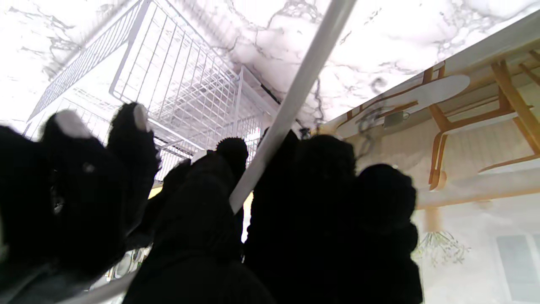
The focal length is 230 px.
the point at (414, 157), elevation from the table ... 0.03 metres
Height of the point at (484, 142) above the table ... 0.04 metres
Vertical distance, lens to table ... 0.28 metres
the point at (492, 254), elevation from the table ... 0.26 metres
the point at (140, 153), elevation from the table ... 0.24 metres
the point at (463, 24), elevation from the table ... 0.00 metres
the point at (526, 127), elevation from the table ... 0.03 metres
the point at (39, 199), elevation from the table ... 0.27 metres
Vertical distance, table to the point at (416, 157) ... 0.03 metres
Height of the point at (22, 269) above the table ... 0.29 metres
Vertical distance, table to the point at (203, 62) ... 0.00 metres
